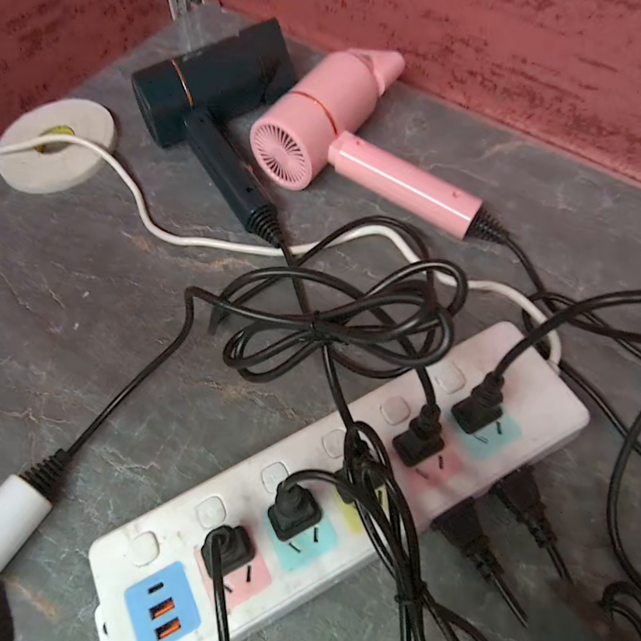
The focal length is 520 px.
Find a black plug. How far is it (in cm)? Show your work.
Pixel: (479, 409)
Opposite edges: (460, 426), (502, 388)
Span in the image = √((502 - 460)² + (426 - 388)²) = 57 px
True span ≈ 3.3 cm
Depth = focal length × true span / span in the image = 520 × 3.3 / 57 = 30.1 cm
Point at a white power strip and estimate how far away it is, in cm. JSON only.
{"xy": [152, 615], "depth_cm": 28.2}
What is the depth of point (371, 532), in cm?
25.5
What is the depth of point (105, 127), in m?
0.54
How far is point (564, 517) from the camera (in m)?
0.32
